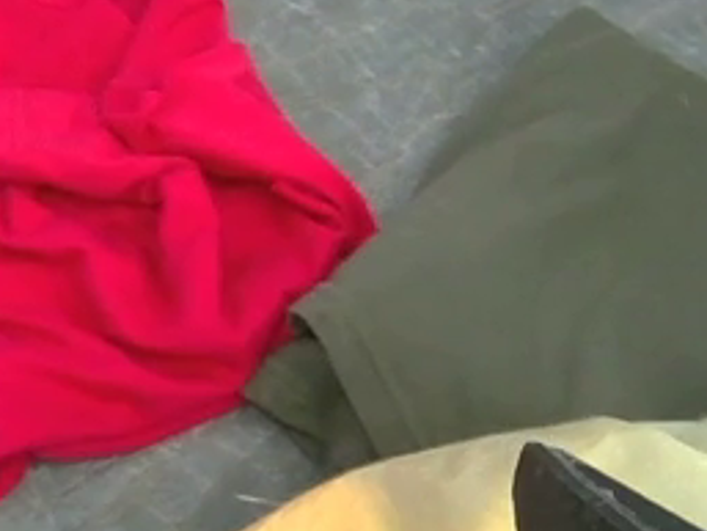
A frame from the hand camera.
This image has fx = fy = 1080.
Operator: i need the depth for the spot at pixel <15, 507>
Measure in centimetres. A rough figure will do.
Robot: Around 41 centimetres.
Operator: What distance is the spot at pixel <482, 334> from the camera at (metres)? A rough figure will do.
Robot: Maybe 0.42 metres.
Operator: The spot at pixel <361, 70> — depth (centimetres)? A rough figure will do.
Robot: Estimated at 55 centimetres.
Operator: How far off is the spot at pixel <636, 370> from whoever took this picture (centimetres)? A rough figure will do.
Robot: That's 43 centimetres.
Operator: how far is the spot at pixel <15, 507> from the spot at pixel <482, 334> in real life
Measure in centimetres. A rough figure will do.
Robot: Roughly 20 centimetres.
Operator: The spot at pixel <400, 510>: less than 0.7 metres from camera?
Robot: Yes.
